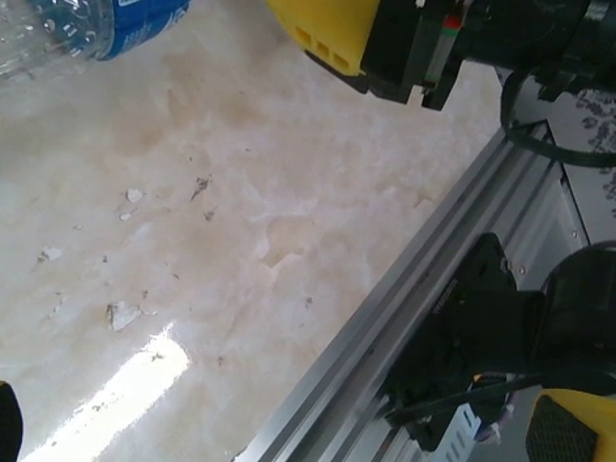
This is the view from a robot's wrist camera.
Query: Estimate the true distance between the point at (51,138) and the point at (58,7).
Result: 5.5cm.
Query: Which lies at the greater depth: the point at (492,324) or the point at (390,92)?
Result: The point at (492,324).
Query: Camera-wise, the point at (58,7) or the point at (358,136), which is closer?
Result: The point at (58,7).
Query: What depth does the camera see the point at (31,99) at?
Result: 21.2cm.
Query: Estimate depth: the point at (51,138).
Result: 21.7cm.
